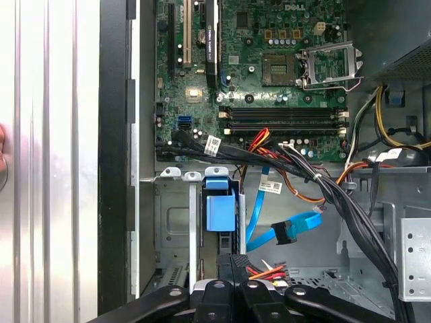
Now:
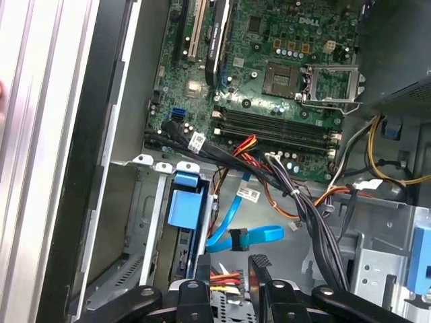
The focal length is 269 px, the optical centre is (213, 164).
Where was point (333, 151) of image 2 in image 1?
[344, 129]
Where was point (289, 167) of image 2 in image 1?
[303, 153]
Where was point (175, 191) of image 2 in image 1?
[208, 197]
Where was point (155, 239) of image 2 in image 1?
[196, 248]
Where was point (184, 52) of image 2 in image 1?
[179, 59]
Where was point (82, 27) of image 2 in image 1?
[72, 54]
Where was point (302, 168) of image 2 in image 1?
[316, 152]
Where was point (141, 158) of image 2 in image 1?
[168, 171]
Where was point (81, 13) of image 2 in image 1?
[69, 40]
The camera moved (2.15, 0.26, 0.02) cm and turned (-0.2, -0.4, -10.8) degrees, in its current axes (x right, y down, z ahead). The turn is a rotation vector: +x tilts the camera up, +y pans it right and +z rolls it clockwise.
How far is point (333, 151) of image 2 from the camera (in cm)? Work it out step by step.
In image 1: (344, 129)
Lens distortion: small
Without the rotation = (344, 129) rotated by (0.2, 0.4, 10.8) degrees = (351, 153)
Parallax in x = 351 − 333 = 18 px
Pixels from centre = 351 − 213 = 138 px
Depth = (focal length × move right − pixels from centre × move ahead) ÷ parallax = (269 × 2.15 − 138 × 0.02) ÷ 18 = (578.35 − 2.76) ÷ 18 = 575.59 ÷ 18 = 32.0 cm
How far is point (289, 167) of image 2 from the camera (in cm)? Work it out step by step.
In image 1: (303, 153)
Lens distortion: small
Without the rotation = (303, 153) rotated by (0.2, 0.4, 10.8) degrees = (306, 169)
Parallax in x = 306 − 289 = 17 px
Pixels from centre = 306 − 213 = 93 px
Depth = (focal length × move right − pixels from centre × move ahead) ÷ parallax = (269 × 2.15 − 93 × 0.02) ÷ 17 = (578.35 − 1.86) ÷ 17 = 576.49 ÷ 17 = 33.9 cm
